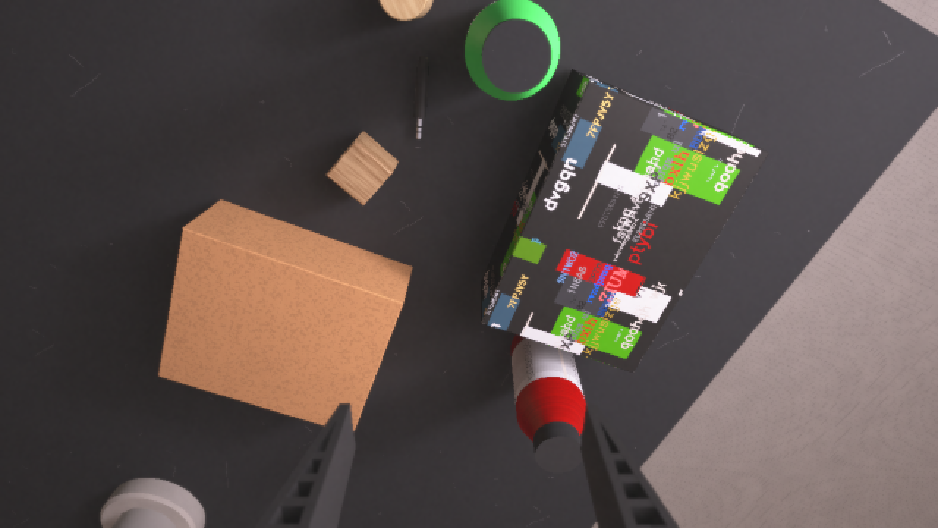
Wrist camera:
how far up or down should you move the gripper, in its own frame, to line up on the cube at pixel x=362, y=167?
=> up: 25 mm
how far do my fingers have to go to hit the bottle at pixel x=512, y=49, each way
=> right: 19 mm, up: 101 mm and forward: 118 mm
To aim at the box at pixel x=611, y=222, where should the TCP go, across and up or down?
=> right: 86 mm and up: 0 mm
